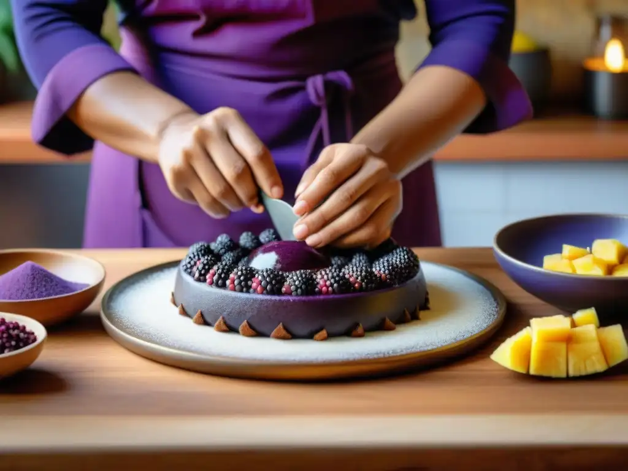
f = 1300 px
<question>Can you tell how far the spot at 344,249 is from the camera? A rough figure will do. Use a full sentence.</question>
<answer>The depth at the spot at 344,249 is 1.3 m.</answer>
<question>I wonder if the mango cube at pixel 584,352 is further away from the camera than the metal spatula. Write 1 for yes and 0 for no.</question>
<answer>0</answer>
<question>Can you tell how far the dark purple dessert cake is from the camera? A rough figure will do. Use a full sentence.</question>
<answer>The dark purple dessert cake lies at roughly 1.1 m from the camera.</answer>
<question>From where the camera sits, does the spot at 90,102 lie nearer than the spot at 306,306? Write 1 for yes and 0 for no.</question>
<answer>0</answer>
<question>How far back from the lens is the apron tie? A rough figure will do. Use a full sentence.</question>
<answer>The camera sees the apron tie at a depth of 1.5 m.</answer>
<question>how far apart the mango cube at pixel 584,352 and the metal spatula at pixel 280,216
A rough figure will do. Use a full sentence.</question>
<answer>The estimated distance from the metal spatula at pixel 280,216 to the mango cube at pixel 584,352 is 0.3 m.</answer>
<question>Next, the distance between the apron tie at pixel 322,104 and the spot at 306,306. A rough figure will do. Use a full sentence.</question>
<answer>The distance separating the apron tie at pixel 322,104 and the spot at 306,306 is roughly 0.4 m.</answer>
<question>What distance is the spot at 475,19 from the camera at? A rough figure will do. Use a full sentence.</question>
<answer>The distance between the lens and the spot at 475,19 is 1.5 m.</answer>
